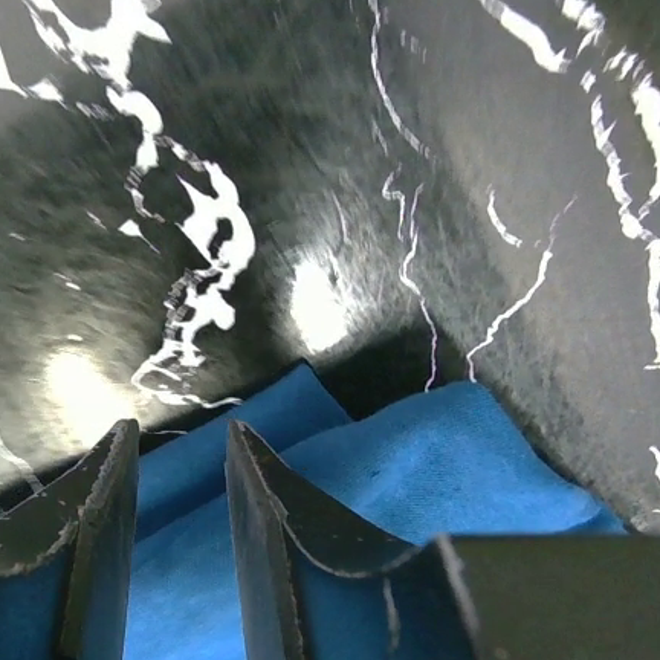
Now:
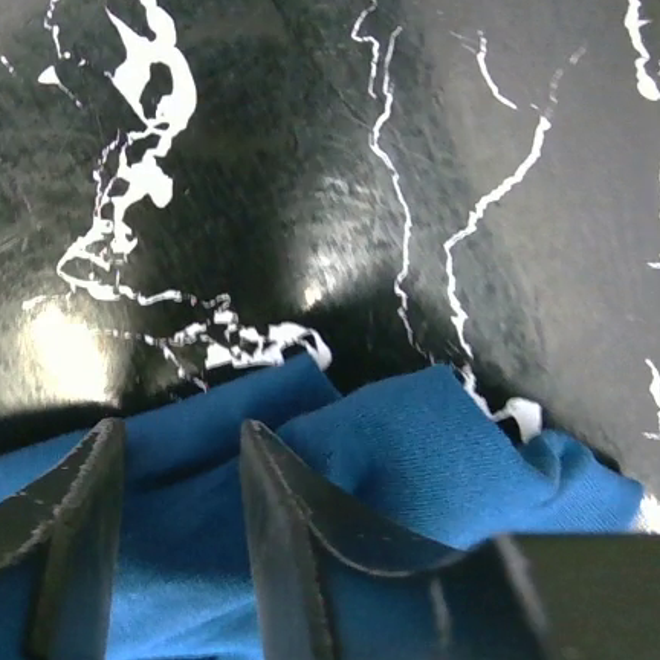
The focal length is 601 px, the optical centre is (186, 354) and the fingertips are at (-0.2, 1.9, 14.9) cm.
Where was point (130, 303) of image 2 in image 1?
[196, 407]
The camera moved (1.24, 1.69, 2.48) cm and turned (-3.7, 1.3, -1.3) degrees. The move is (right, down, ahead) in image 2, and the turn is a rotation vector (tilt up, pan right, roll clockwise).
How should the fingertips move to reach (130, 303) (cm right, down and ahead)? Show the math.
Same point in image 1: (196, 407)
Lens distortion: small
Without the rotation = (196, 407) rotated by (3.7, -1.3, 1.3) degrees = (182, 368)
Parallax in y = 368 - 303 = 65 px
Pixels from centre = 368 - 354 = 14 px
Depth = (focal length * move down - pixels from centre * move ahead) / parallax = (601 * 1.69 - 14 * 2.48) / 65 = (1015.69 - 34.72) / 65 = 980.97 / 65 = 15.1 cm
Right of the camera = (x - centre x) * depth / focal length = (130 - 186) * 15.1 / 601 = -1.4 cm
Down from the camera = (y - centre y) * depth / focal length = (303 - 354) * 15.1 / 601 = -1.3 cm
From the fingertips = (right, down, depth) - fingertips = (-1.4, -1.3, 15.1) - (-0.2, 1.9, 14.9) = (-1.2, -3.2, 0.2) cm
Between the fingers? no
